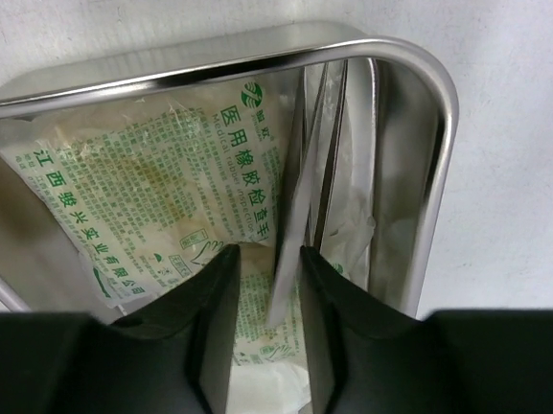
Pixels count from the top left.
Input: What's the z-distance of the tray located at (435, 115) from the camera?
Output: Around 109 mm.
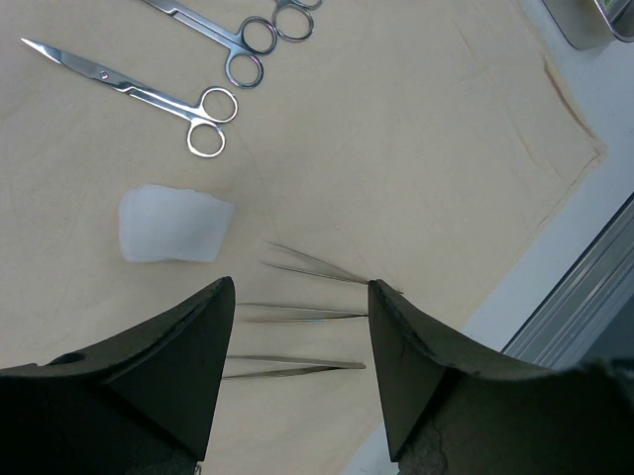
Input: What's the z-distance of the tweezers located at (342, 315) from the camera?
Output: Around 332 mm.
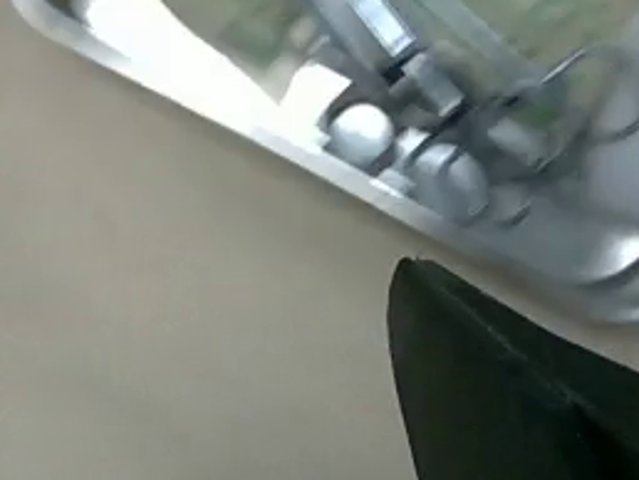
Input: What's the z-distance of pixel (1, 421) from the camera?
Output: Around 344 mm.
